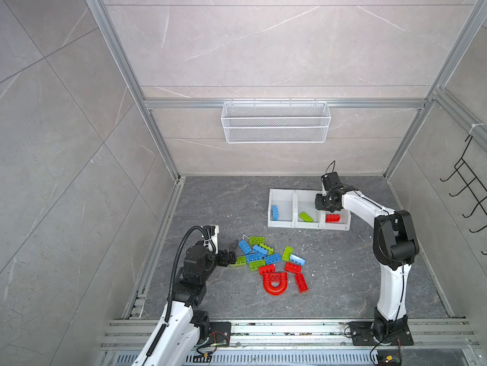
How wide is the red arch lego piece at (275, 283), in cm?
9.1
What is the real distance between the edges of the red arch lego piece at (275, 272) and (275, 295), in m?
0.083
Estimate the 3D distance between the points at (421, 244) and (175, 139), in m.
1.270
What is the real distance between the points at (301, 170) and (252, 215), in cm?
39.6
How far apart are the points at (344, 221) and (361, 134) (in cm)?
42.9
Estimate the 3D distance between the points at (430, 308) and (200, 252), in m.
0.843
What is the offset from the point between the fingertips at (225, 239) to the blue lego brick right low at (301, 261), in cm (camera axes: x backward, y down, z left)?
-6.1, 10.0, -29.3
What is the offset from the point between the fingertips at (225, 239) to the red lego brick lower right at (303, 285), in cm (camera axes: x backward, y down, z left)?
-1.3, 17.6, -29.1
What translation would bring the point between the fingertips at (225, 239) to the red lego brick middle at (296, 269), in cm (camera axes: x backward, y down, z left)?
-5.2, 12.6, -26.9
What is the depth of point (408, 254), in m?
0.562
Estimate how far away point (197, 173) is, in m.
1.267
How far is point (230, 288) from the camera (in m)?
0.852
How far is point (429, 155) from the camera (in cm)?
97.1
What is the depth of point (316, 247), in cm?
95.7
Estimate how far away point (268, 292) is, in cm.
83.8
